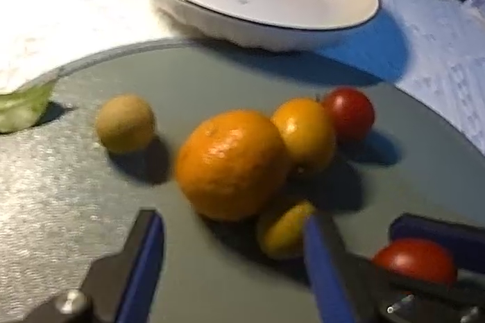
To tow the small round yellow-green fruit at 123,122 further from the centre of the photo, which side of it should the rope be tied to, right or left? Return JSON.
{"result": "left"}

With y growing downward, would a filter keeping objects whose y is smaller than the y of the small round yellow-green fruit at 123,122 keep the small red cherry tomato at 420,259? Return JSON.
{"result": "no"}

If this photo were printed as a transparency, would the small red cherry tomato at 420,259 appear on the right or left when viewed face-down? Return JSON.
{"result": "left"}

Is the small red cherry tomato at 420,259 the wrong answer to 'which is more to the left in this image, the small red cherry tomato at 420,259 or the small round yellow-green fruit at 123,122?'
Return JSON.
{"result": "yes"}

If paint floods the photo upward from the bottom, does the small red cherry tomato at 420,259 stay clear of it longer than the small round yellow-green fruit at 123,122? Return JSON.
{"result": "no"}

